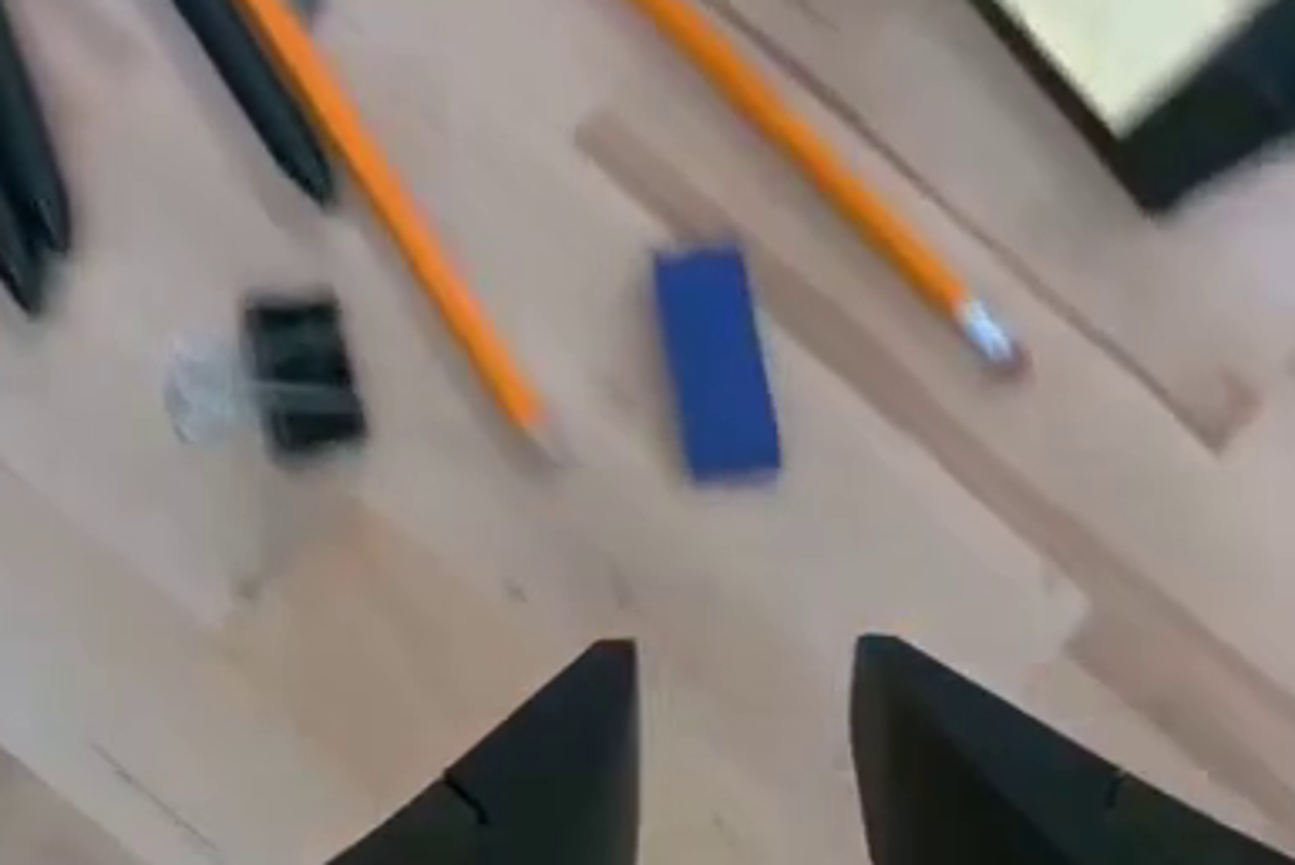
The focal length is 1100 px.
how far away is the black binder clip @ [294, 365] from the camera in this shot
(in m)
0.228 m
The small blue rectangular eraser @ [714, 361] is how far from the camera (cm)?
23.2 cm
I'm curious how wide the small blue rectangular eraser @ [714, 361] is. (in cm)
2.1 cm
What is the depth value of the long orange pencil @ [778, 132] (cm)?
23.6 cm
